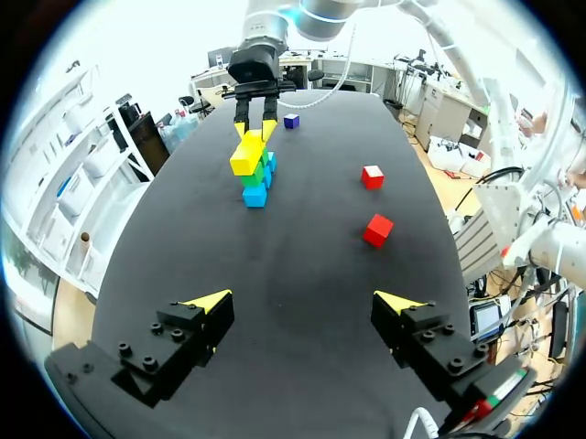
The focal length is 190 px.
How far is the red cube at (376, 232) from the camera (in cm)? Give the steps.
True size: about 4.2 cm
Edge pixels: (370, 243), (385, 217)
Apparent size = sqrt((385 - 370)^2 + (243 - 217)^2) = 30 px
Depth = focal length * true size / apparent size = 190 * 4.2 / 30 = 26.6 cm
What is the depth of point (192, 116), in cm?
166.0
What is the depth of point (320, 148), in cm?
41.5
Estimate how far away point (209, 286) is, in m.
0.239
